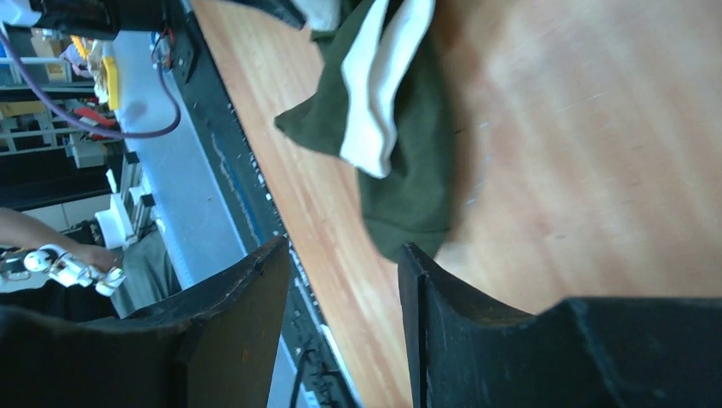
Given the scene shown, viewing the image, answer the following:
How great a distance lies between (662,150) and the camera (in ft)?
0.481

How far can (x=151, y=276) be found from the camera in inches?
36.84

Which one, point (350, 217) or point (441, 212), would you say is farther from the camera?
point (350, 217)

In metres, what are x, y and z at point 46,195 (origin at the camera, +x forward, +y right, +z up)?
(3.647, -3.140, 0.069)

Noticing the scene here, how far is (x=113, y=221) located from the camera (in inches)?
39.78

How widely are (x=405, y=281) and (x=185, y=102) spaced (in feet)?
1.669

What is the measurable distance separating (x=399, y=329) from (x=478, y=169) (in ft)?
0.513

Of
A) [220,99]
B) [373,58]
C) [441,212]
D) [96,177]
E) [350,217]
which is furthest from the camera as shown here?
[96,177]

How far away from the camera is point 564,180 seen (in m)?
0.177

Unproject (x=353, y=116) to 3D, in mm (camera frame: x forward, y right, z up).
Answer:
(227, -2, 53)

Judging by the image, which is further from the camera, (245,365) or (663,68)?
(663,68)

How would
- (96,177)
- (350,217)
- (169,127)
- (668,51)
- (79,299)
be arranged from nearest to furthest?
(668,51)
(350,217)
(169,127)
(79,299)
(96,177)

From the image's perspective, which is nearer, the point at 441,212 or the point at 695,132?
the point at 695,132

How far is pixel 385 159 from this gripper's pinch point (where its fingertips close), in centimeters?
8.8

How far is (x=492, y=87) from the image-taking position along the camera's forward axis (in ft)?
0.630

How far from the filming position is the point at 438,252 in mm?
242

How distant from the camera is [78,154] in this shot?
433.7cm

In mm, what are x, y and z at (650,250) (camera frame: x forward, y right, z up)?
(158, 128, -21)

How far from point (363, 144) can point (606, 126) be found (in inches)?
4.98

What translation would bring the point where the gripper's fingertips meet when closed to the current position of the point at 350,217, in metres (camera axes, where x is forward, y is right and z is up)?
(0.162, 0.000, 0.005)

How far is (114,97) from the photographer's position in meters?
0.839

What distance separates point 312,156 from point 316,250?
96 millimetres

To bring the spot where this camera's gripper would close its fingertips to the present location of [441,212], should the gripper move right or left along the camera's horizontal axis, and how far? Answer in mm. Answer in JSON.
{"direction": "right", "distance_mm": 58}

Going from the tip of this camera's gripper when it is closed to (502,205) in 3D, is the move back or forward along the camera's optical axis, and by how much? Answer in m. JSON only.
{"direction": "forward", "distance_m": 0.056}

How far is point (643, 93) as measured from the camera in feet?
0.481

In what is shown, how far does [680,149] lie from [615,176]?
0.024m

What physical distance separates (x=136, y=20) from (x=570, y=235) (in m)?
0.531
